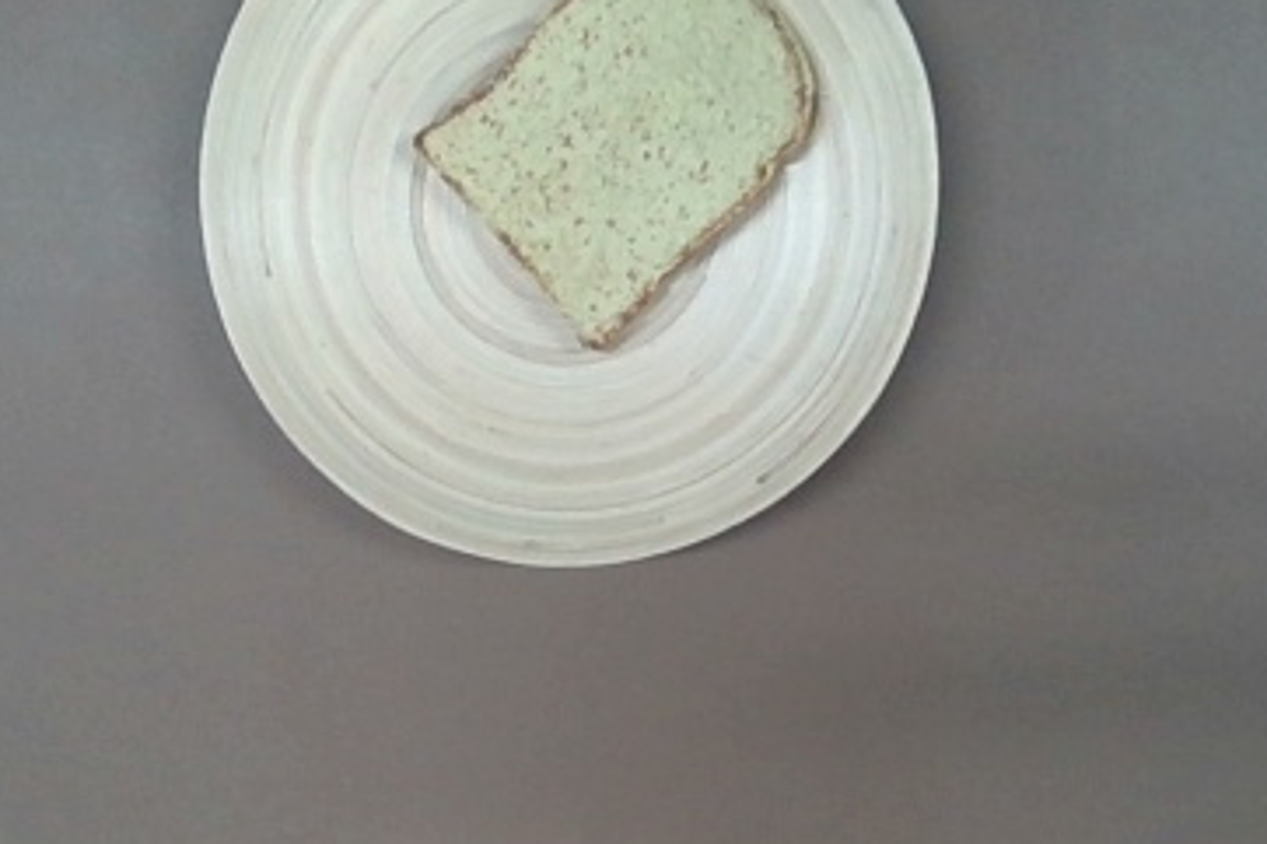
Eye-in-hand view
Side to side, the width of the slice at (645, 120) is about 14 centimetres.
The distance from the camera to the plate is 59 centimetres.
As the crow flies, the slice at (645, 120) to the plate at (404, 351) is 14 centimetres.
